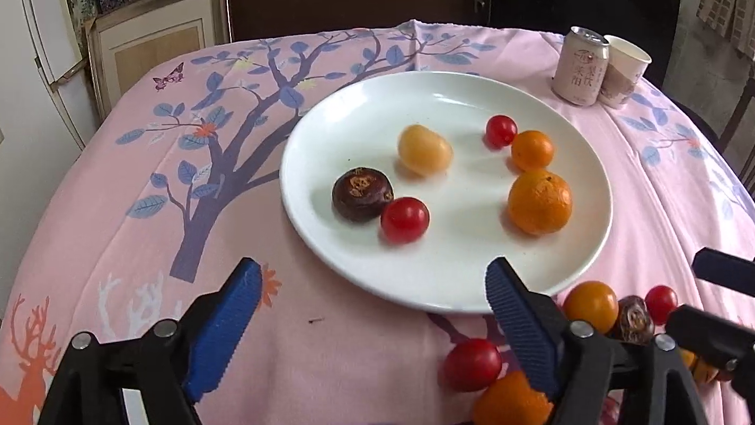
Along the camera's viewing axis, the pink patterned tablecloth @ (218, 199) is 25 cm out.
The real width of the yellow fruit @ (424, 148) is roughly 4 cm.
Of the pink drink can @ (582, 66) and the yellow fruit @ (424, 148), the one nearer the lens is the yellow fruit.
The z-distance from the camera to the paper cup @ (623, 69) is 30 cm.
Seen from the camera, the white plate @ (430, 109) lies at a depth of 32 cm.
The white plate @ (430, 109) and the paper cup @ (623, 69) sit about 27 cm from each other.
